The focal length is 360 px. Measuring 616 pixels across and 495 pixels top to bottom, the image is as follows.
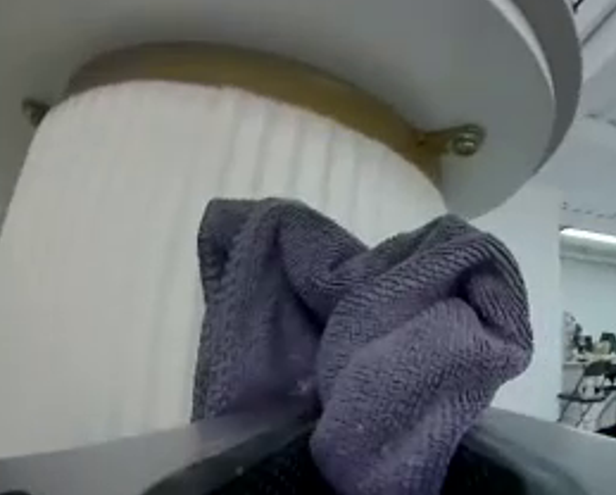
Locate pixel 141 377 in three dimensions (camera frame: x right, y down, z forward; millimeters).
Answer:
(-54, 41, 111)

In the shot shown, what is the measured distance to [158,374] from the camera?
11.1 cm

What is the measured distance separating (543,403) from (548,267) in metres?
1.448

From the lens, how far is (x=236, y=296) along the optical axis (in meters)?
0.106

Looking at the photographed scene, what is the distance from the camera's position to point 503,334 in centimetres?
8.1

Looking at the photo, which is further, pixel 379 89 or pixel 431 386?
pixel 379 89

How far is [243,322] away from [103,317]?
0.050 metres

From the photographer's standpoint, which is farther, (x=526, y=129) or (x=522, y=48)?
(x=526, y=129)

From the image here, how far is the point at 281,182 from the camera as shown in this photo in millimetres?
126

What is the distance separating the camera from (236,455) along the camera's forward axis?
74 mm

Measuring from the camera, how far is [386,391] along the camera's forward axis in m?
0.077

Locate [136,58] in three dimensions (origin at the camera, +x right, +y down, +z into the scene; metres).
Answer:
(-0.075, -0.078, 0.138)

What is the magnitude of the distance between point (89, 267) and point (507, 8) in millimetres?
167

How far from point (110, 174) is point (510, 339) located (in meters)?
0.141

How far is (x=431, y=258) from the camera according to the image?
8.9 centimetres

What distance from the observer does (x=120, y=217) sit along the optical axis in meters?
0.122

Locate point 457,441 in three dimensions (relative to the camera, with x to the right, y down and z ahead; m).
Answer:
(0.034, 0.047, 0.075)

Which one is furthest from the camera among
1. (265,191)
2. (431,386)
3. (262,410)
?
(265,191)

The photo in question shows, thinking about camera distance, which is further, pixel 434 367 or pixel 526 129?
pixel 526 129

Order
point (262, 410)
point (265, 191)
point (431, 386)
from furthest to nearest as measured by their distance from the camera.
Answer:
point (265, 191) > point (262, 410) > point (431, 386)

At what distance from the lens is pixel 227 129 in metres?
0.127

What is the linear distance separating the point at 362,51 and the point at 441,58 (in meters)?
0.030

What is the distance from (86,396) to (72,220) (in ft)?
0.201
